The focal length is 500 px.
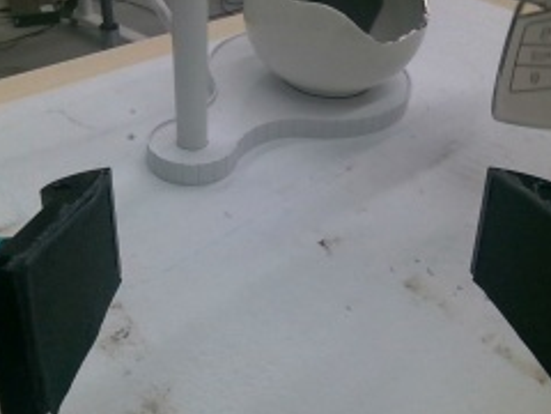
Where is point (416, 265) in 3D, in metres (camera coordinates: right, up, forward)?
(0.077, -0.032, 0.278)

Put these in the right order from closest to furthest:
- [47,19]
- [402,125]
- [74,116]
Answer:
1. [74,116]
2. [402,125]
3. [47,19]

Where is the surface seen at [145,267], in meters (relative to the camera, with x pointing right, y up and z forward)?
(-0.068, -0.031, 0.257)

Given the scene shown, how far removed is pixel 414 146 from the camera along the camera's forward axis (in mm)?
370

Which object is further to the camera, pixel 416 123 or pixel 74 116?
pixel 416 123

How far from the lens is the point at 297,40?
0.330 meters

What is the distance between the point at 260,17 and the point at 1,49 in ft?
5.868

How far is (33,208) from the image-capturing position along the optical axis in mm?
280

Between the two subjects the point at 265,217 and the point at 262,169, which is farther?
the point at 262,169

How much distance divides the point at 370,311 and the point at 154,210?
13.4cm

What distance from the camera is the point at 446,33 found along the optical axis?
0.545m

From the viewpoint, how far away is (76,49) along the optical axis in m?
1.810

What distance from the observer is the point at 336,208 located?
12.11 inches

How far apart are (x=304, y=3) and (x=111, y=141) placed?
157 millimetres

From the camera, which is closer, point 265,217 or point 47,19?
point 265,217

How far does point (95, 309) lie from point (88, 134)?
279 mm

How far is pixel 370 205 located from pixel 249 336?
0.123 m

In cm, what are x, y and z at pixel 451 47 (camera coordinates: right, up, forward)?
(18.0, 16.5, 51.6)

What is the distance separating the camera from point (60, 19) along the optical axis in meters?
1.964

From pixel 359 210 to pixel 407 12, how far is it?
0.179 m

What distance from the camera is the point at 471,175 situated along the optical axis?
1.145 feet

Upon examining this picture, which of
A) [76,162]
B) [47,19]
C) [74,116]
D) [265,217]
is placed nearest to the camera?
[265,217]

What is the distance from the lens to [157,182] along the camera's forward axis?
1.014 ft
